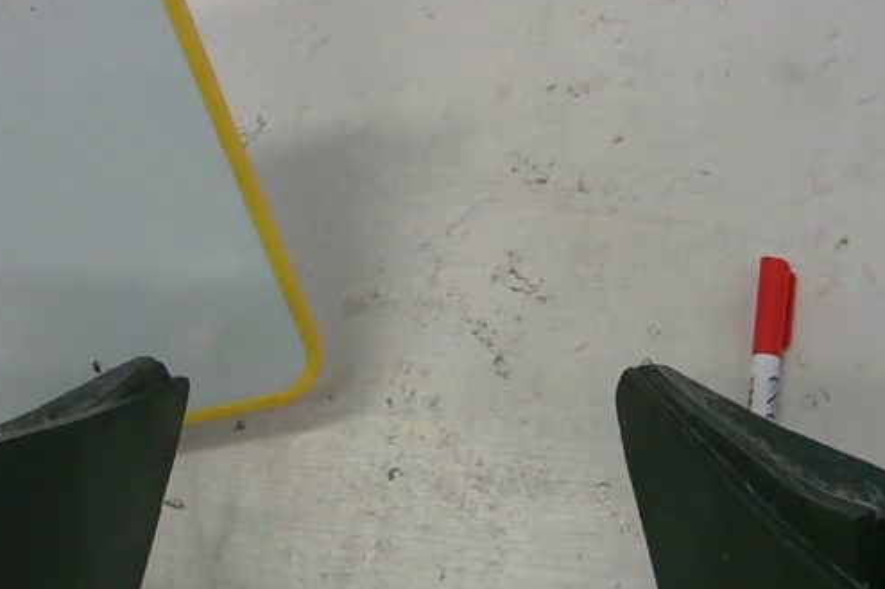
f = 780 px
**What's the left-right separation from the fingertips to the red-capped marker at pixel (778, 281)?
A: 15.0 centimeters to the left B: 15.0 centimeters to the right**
B

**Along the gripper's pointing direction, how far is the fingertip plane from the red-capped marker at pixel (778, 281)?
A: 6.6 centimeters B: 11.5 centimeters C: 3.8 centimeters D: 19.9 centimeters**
B

